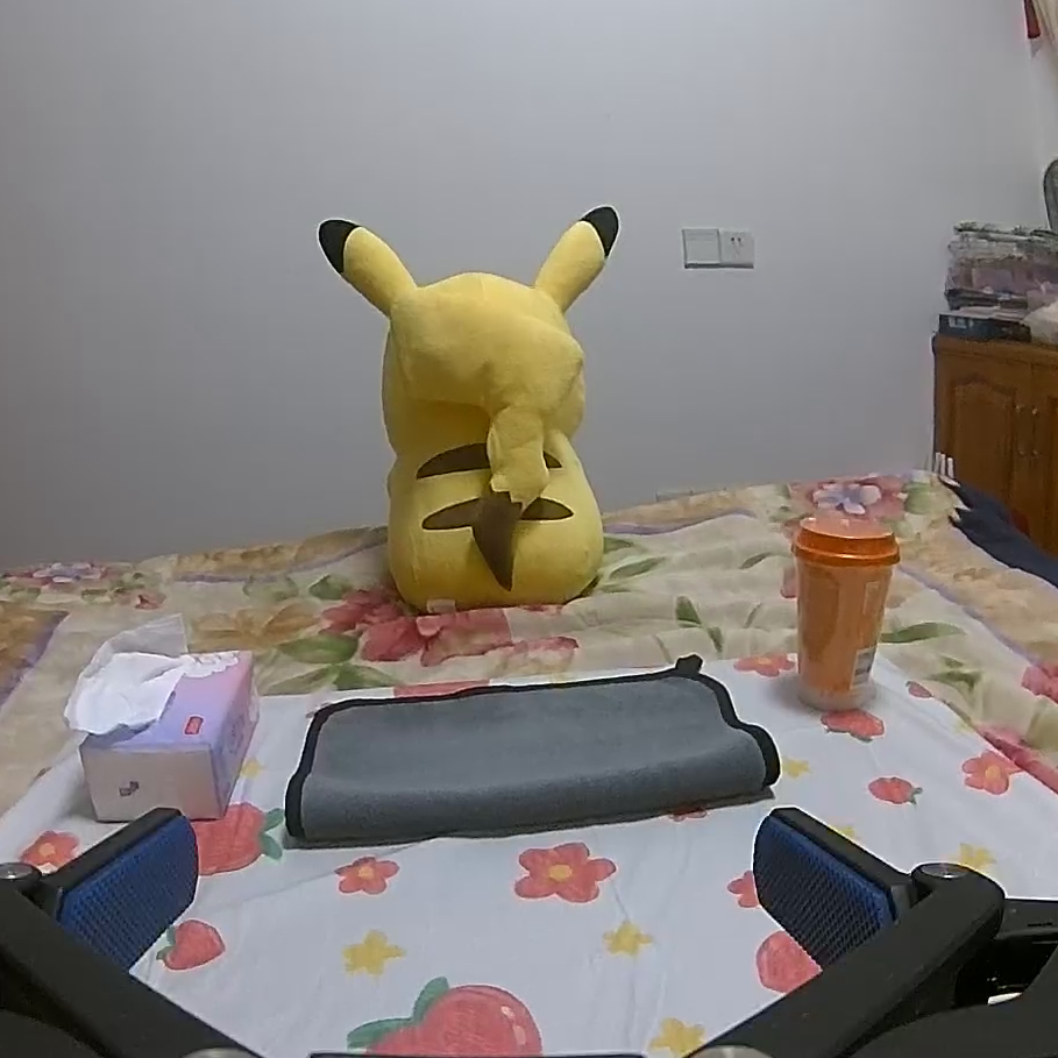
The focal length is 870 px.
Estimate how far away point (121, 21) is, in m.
1.474
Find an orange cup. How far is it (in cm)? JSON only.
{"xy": [845, 559], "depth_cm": 57.5}
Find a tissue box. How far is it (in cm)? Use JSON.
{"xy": [185, 758], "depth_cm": 50.9}
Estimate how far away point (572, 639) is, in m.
0.819
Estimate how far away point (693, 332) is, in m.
1.862
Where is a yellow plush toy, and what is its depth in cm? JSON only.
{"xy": [496, 517], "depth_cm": 85.7}
